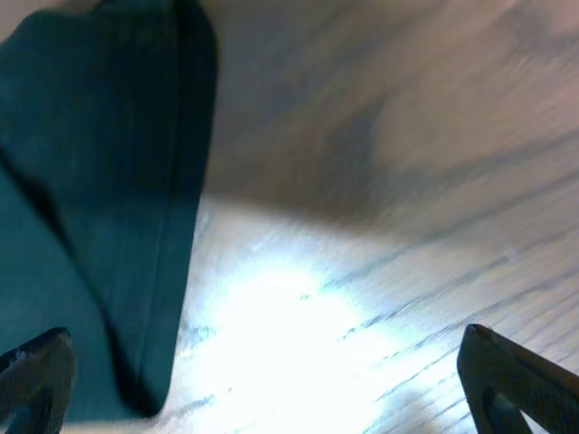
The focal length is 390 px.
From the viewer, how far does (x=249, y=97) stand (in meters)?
0.14

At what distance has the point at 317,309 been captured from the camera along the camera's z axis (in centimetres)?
15.7

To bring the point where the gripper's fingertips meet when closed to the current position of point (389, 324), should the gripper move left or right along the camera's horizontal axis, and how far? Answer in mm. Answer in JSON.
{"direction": "right", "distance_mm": 46}

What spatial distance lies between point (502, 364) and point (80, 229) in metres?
0.15

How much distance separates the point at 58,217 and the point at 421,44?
0.512ft

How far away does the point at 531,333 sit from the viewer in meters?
0.15

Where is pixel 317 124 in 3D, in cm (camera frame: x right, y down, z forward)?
(1.0, -3.4, 14.6)

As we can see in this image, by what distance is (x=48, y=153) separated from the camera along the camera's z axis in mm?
151

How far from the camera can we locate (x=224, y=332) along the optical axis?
0.16 m

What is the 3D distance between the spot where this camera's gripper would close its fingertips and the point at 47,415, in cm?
4.9

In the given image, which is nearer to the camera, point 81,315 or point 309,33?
point 309,33

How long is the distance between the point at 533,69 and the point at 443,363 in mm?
114

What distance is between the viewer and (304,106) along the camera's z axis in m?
0.14

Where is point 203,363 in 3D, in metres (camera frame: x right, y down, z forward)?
(-0.036, 0.062, 0.162)

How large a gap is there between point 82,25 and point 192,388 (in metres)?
0.15

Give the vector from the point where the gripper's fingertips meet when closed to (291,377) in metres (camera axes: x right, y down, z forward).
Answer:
(0.007, 0.032, 0.067)

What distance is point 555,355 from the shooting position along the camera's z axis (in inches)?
6.15

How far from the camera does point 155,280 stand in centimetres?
15.8

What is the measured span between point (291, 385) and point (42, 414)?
102mm

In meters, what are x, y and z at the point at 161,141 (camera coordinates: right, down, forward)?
(-0.050, -0.029, 0.149)

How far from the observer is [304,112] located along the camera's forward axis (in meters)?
0.15

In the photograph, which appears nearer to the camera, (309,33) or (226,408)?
(309,33)

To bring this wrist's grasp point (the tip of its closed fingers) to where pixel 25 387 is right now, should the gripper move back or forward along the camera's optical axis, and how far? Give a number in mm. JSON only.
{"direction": "back", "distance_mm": 21}

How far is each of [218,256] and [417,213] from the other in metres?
0.08
